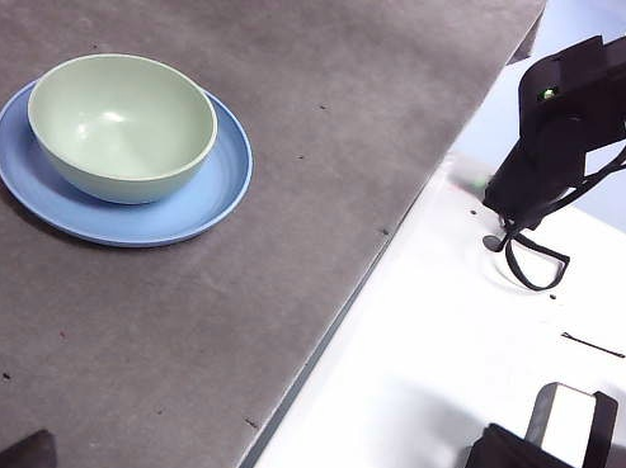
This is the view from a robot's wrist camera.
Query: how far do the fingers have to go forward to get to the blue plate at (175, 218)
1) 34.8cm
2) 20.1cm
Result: 1) 34.8cm
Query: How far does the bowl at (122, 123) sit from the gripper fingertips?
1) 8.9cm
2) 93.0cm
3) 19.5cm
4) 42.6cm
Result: 4) 42.6cm
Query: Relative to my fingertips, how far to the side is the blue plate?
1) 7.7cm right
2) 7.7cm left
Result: 2) 7.7cm left
